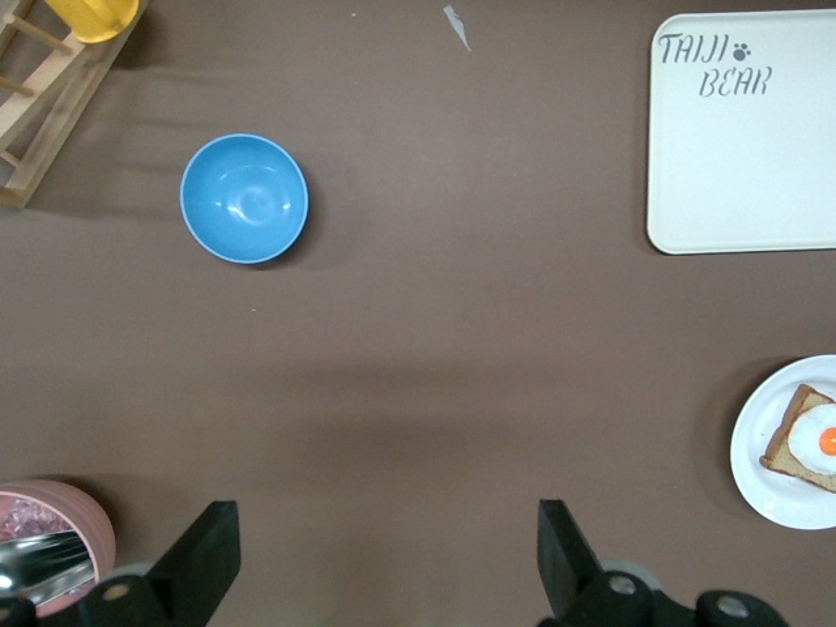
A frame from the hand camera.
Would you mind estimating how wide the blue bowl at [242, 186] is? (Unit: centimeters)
13.2
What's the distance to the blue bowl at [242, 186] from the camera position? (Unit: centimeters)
56.3
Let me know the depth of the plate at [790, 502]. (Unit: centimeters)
63.0
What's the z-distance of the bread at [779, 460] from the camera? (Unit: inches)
24.2
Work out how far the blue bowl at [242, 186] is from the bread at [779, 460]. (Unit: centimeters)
71.7
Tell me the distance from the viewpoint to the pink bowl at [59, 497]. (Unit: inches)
21.9
